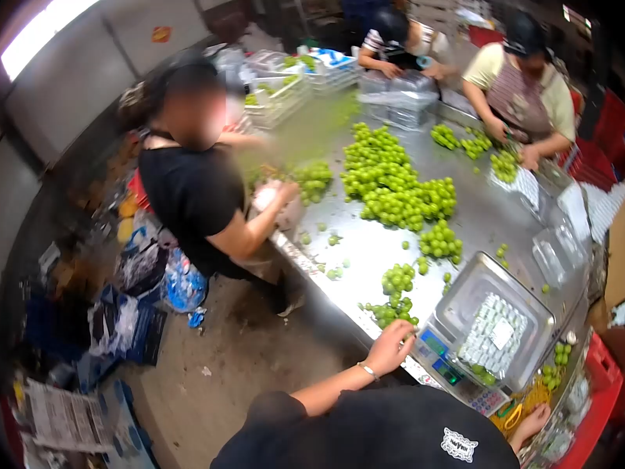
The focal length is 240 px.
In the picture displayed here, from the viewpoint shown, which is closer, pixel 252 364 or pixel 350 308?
pixel 350 308

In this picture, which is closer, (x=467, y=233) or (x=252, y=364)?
(x=467, y=233)

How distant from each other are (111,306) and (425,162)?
2.796 m

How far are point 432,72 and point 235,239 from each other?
1087 mm

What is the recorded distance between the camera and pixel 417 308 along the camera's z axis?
1.885 ft

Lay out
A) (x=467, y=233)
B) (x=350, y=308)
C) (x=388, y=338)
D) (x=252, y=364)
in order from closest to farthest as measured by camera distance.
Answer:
(x=388, y=338) < (x=350, y=308) < (x=467, y=233) < (x=252, y=364)

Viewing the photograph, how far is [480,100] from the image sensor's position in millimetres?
713

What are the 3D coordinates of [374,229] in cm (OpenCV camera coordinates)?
(20.2, -1.8, 76.8)

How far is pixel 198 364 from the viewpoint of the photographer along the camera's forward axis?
53.22 inches

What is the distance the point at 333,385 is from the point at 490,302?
1.188 ft

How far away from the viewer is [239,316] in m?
1.541

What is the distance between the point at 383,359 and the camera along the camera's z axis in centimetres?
39.3

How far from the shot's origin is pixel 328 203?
33.92 inches

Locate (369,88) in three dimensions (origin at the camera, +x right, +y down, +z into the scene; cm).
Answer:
(27.3, -70.1, 97.3)

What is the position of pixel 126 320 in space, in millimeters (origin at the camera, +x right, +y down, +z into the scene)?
(-1370, 613, 1278)

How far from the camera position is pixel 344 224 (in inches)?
31.28

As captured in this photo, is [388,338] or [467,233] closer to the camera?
[388,338]

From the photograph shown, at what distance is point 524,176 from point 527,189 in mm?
93

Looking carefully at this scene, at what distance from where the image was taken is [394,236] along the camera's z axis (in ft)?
2.417

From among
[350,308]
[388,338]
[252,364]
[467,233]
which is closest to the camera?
[388,338]

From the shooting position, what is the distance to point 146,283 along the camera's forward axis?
64.90 inches

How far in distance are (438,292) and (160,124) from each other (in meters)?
0.879

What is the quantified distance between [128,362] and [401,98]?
103.54 inches
